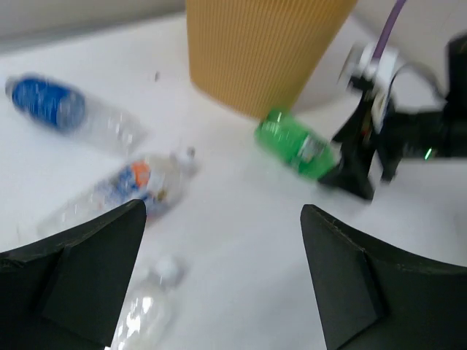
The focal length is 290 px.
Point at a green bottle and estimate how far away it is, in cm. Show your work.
Position in the image: (303, 149)
Opposite edges: (284, 161), (308, 129)
Size in pixels = √((308 − 284)² + (161 − 129)²) = 40 px
Real size ≈ 5.9 cm
Distance from the camera = focal length × real size / size in pixels = 290 × 5.9 / 40 = 42.8 cm
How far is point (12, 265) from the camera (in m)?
0.065
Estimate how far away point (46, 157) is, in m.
0.401
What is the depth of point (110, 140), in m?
0.432
